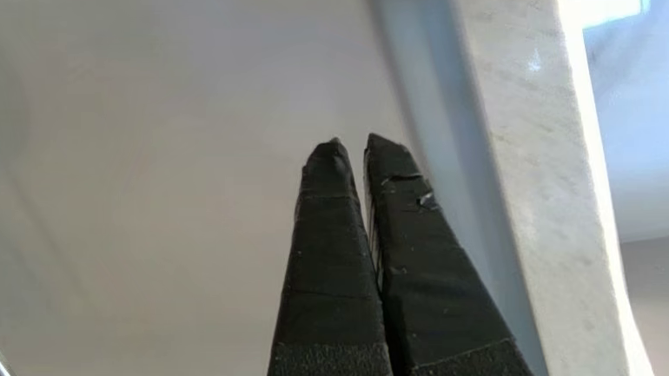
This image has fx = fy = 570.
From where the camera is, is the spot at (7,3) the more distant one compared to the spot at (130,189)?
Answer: Nope
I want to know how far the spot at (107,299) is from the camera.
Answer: Estimated at 0.342 meters.
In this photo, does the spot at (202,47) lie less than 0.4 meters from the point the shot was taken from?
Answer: Yep
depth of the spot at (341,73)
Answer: 0.248 meters or so.
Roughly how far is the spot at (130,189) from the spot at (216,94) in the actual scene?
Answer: 0.078 meters or so.
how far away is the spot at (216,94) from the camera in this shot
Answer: Approximately 0.262 meters.
